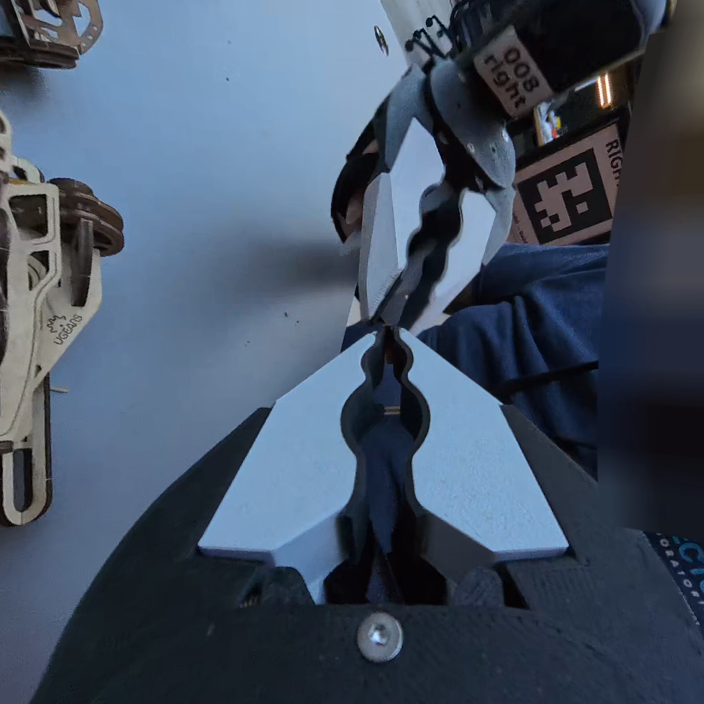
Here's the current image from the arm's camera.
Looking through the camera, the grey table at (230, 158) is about 26 cm away.
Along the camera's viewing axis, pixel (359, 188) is 22 cm out.
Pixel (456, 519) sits 7 cm from the camera.
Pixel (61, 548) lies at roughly 15 cm from the camera.
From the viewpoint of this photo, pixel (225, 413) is 22 cm away.
